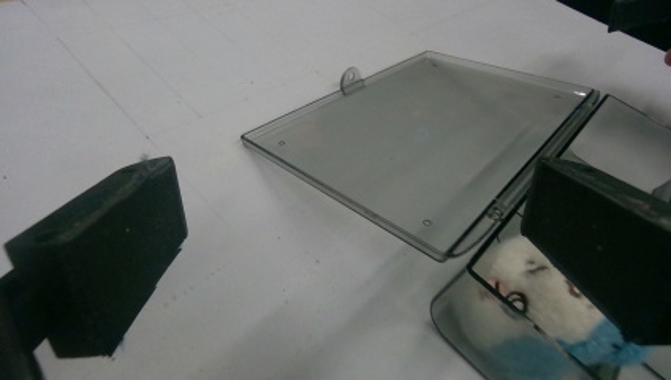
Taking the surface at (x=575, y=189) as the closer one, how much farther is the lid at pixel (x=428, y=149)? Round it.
15 cm.
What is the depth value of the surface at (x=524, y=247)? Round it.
13 cm.
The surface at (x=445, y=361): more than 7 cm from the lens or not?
Yes.
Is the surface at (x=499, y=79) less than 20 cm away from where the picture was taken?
No.
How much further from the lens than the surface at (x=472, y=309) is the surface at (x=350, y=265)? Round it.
4 cm.
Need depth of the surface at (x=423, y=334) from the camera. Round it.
14 cm.
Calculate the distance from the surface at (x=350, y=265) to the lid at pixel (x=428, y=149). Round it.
10 cm.
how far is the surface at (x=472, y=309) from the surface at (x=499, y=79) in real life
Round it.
24 cm.
